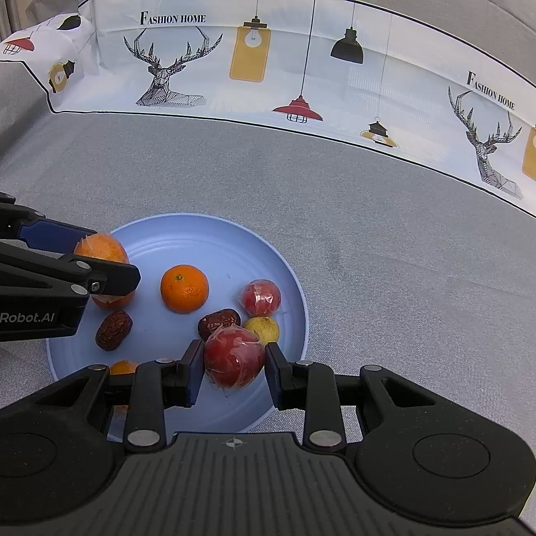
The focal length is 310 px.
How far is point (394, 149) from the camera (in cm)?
40.6
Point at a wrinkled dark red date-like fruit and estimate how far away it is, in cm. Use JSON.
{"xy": [117, 324], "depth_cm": 21.9}
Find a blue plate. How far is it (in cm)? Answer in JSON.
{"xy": [232, 255], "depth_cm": 27.1}
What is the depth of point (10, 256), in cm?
9.0
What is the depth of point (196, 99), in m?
0.46
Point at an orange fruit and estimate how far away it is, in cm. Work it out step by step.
Pixel: (184, 285)
Endpoints: (184, 264), (184, 313)
Size in pixels = 313 - 264 = 49 px
Real size ~ 3.7 cm
Distance = focal length * real size / size in pixels = 310 * 3.7 / 49 = 23.4 cm
